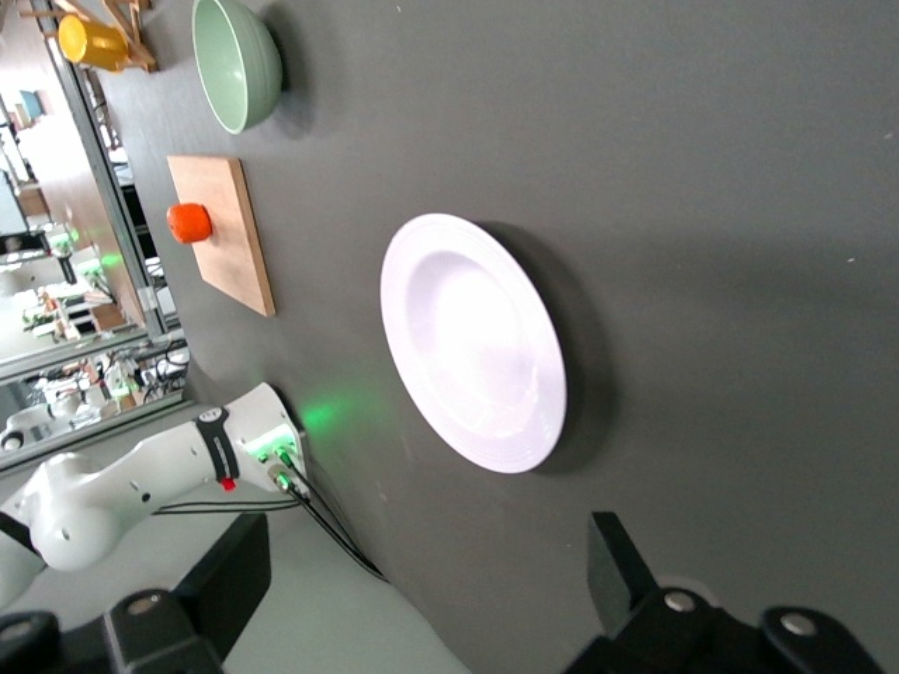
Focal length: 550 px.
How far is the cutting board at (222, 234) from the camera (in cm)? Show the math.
Actual size ~ 23.6 cm
Edges: (203, 156), (239, 301)
Apparent size = sqrt((239 - 203)**2 + (301 - 156)**2) = 149 px
Distance from the camera = focal length * actual size / apparent size = 550 * 23.6 / 149 = 87.1 cm
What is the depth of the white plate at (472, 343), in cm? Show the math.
Actual size ~ 21.1 cm
Edges: (411, 220), (535, 466)
Apparent size = sqrt((535 - 411)**2 + (466 - 220)**2) = 275 px
Distance from the camera = focal length * actual size / apparent size = 550 * 21.1 / 275 = 42.2 cm
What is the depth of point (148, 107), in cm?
101.7
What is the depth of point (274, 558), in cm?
92.8
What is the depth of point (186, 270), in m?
1.211
